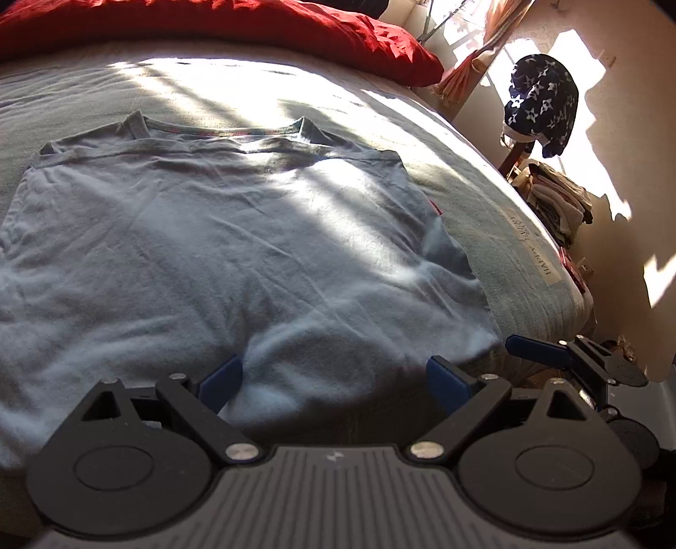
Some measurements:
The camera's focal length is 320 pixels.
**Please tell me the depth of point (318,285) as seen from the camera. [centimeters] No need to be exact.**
Depth: 20 centimeters.

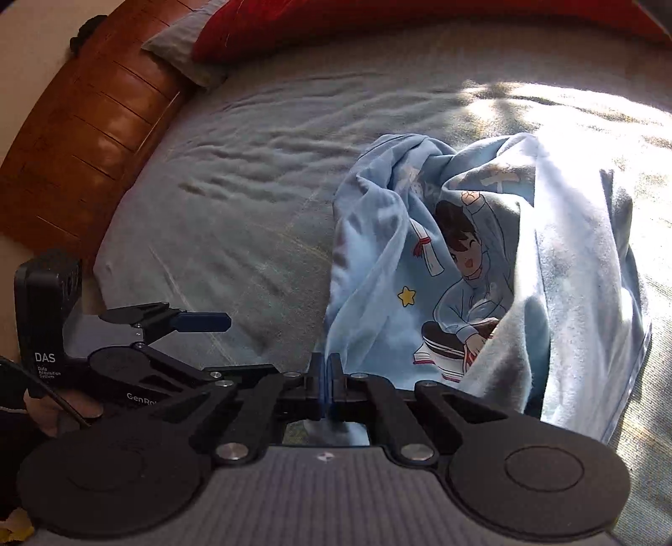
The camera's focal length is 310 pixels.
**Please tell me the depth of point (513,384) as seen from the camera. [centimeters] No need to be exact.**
Depth: 11 centimeters.

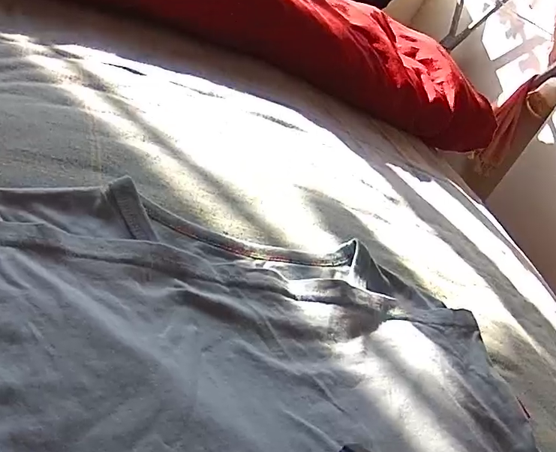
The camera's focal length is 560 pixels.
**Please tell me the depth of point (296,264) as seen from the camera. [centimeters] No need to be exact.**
Depth: 37 centimeters.

